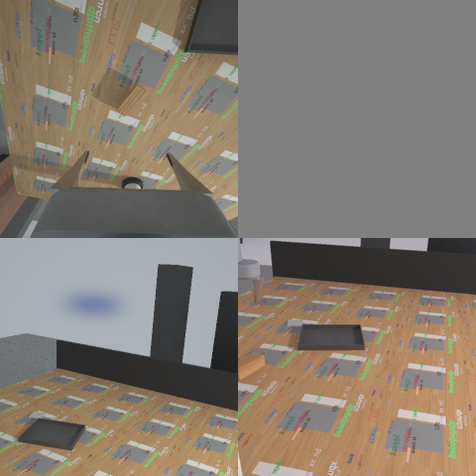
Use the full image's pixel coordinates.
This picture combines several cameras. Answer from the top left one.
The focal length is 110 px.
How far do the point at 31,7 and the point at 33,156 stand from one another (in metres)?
0.44

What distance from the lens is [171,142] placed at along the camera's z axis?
14.10 inches

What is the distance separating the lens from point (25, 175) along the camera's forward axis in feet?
1.56

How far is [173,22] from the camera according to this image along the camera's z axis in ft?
0.71

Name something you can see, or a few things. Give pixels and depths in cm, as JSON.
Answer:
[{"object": "block", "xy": [131, 99], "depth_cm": 26.1}]

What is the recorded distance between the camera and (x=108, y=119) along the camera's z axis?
1.071ft

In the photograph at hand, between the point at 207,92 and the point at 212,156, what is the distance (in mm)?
245

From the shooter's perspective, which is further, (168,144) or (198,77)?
(168,144)

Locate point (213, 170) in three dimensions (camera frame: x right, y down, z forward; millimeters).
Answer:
(364, 201, 417)

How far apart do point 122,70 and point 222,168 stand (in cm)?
51.3

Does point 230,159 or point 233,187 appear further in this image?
point 233,187

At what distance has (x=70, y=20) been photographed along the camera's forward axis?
0.22 meters

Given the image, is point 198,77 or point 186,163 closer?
point 198,77

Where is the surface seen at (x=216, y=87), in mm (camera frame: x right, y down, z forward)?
(246, -79, 272)

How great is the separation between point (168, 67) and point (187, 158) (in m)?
0.33

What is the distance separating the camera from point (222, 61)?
24.4cm

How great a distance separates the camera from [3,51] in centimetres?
25.1

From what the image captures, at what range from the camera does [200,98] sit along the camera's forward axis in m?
0.29
